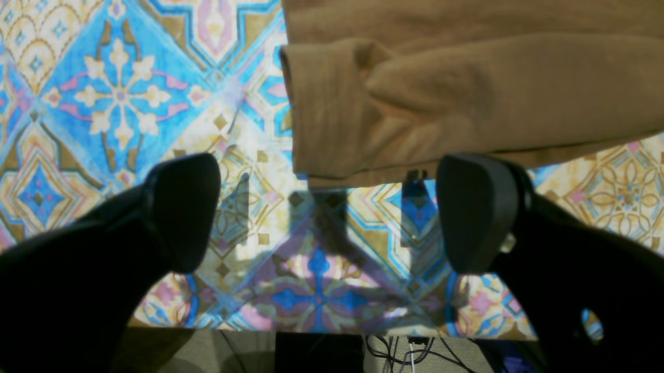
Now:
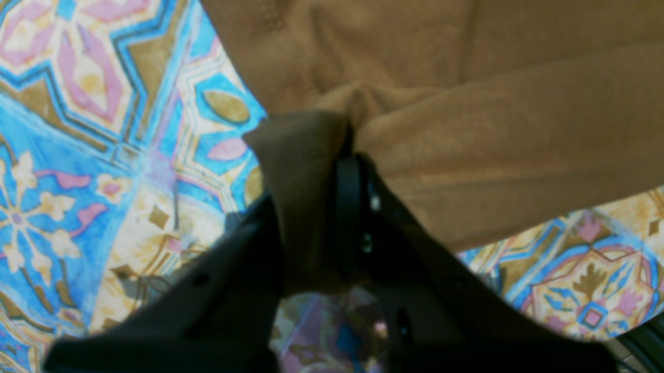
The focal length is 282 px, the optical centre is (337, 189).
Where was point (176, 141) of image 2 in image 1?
[251, 76]
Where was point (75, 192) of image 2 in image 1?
[174, 91]
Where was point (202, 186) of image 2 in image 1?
[256, 110]
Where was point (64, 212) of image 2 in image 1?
[160, 103]
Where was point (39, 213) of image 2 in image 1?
[142, 98]
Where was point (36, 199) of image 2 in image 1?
[144, 88]
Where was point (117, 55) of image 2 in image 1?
[236, 17]
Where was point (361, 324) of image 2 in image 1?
[332, 245]
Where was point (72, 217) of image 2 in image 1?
[164, 107]
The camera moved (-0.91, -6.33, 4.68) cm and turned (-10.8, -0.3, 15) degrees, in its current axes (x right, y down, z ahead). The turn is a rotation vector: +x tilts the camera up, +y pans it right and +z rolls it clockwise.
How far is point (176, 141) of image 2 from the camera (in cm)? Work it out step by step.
Same point in image 1: (251, 76)
Lens distortion: small
With the camera's turn undone = (251, 76) rotated by (10.8, 0.3, -15) degrees = (209, 39)
Disparity in y = 39 - 141 = -102 px
Pixels from centre = 39 - 189 = -150 px
Depth = (focal length * move down - pixels from centre * move ahead) / disparity = (282 * (-6.33) - (-150) * 4.68) / (-102) = (-1785.06 - (-702)) / (-102) = -1083.06 / (-102) = 10.6 cm
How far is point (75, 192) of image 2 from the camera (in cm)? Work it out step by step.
Same point in image 1: (174, 91)
Lens distortion: small
With the camera's turn undone = (174, 91) rotated by (10.8, 0.3, -15) degrees = (136, 78)
Disparity in y = 78 - 192 = -114 px
Pixels from centre = 78 - 189 = -111 px
Depth = (focal length * move down - pixels from centre * move ahead) / disparity = (282 * (-6.33) - (-111) * 4.68) / (-114) = (-1785.06 - (-519.48)) / (-114) = -1265.58 / (-114) = 11.1 cm
